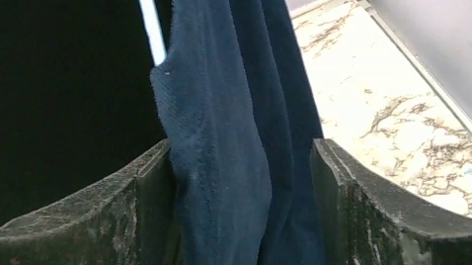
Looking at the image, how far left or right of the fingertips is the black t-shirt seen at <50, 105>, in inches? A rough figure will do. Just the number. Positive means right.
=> -6
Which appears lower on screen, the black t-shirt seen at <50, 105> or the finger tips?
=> the finger tips
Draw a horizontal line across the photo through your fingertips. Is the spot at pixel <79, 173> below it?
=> yes
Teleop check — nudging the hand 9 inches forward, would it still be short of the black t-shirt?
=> no
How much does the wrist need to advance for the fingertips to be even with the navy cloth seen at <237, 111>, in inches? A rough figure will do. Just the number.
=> 1
